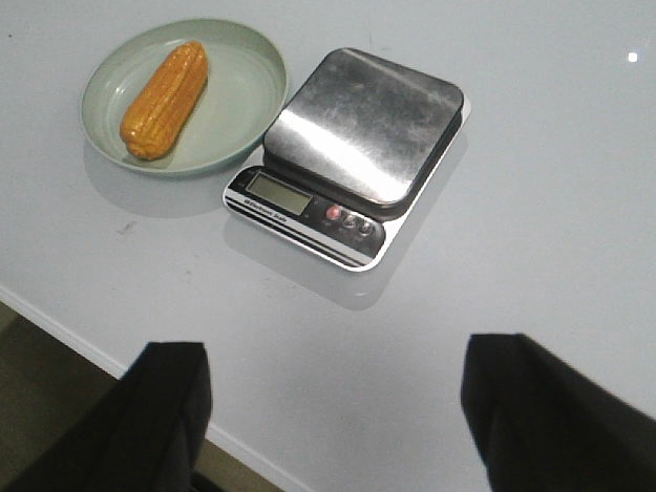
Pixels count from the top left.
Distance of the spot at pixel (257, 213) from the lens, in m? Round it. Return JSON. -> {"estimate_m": 0.42}
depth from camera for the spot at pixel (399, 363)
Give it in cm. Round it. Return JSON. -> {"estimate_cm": 37}
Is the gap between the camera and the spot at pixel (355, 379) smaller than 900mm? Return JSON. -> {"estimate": true}
